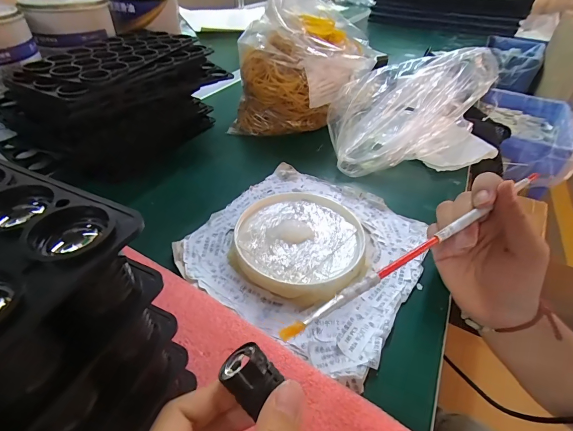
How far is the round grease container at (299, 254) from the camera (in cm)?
30.0
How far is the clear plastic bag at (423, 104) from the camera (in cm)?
43.0
